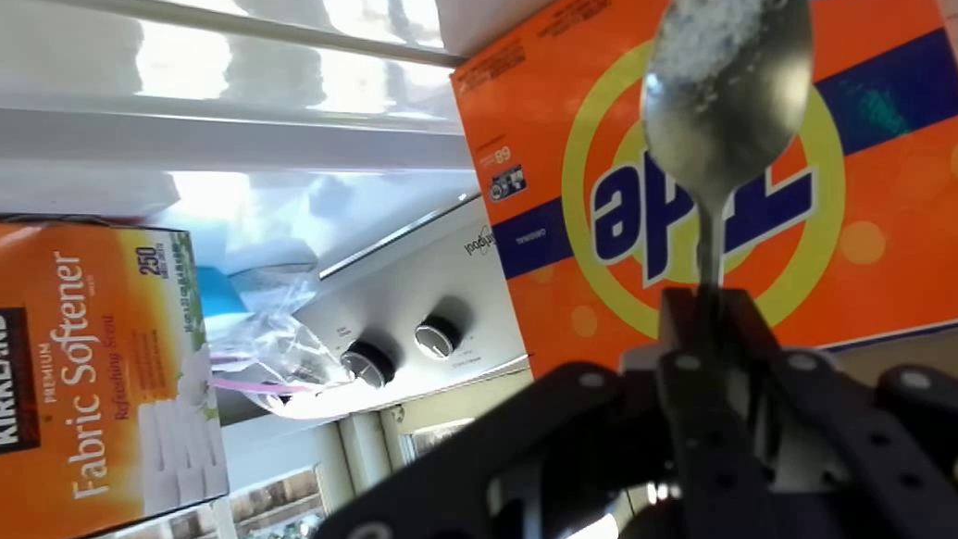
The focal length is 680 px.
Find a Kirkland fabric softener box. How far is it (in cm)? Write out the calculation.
Location: (104, 382)
Opposite edges: (105, 225), (105, 532)
Size in the image = 532 - 225 = 307 px
Real size ≈ 18.4 cm
Distance = focal length · real size / size in the image = 680 · 18.4 / 307 = 40.8 cm
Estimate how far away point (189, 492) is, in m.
0.422
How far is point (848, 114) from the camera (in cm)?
24.3
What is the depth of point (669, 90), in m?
0.148
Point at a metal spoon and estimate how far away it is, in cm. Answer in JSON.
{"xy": [732, 119], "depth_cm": 14.4}
